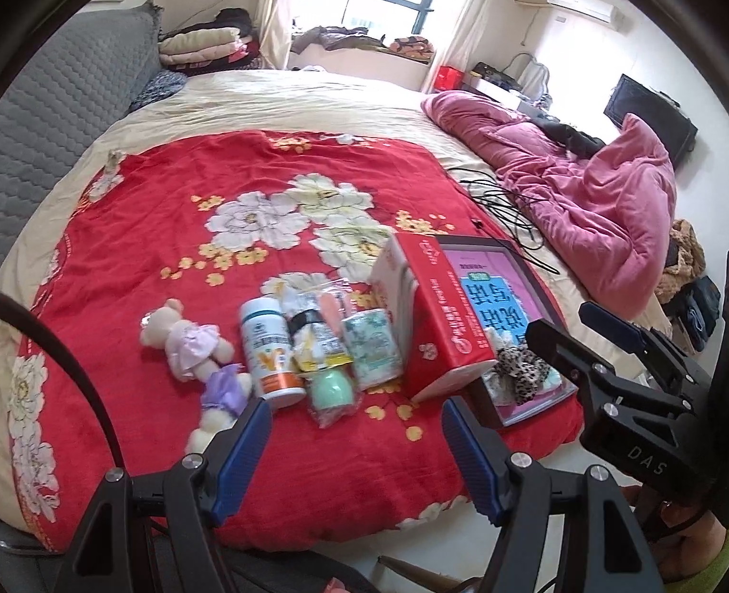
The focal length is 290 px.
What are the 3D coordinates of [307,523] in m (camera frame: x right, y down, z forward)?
(-0.054, 0.212, 0.212)

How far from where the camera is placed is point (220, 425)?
0.696 ft

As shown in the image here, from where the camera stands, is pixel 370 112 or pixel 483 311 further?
pixel 370 112

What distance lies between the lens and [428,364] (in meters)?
0.28

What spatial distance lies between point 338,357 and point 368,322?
0.161 feet

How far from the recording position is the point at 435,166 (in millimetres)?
714

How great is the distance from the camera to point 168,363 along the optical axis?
0.839ft

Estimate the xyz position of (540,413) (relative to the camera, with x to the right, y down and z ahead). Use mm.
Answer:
(247, 156, 330)

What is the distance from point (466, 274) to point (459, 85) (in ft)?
10.16

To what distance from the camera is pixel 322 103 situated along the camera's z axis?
2.996ft

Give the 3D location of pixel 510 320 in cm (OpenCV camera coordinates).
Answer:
(23.1, 3.4, 42.3)

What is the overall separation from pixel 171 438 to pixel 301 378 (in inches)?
5.84

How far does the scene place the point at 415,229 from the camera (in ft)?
1.67

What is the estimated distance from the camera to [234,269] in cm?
36.0

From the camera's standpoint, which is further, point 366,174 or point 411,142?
point 411,142

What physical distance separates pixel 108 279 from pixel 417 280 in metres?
0.41

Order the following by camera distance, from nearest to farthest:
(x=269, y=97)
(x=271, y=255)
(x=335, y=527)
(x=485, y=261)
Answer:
(x=335, y=527)
(x=271, y=255)
(x=485, y=261)
(x=269, y=97)

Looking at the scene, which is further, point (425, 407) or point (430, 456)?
point (425, 407)

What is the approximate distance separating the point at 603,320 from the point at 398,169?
589 millimetres

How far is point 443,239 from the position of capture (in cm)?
47.1

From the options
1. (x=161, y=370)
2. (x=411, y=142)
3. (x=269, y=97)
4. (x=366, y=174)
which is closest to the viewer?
(x=161, y=370)

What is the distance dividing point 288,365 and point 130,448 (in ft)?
0.63

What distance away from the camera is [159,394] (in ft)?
0.77
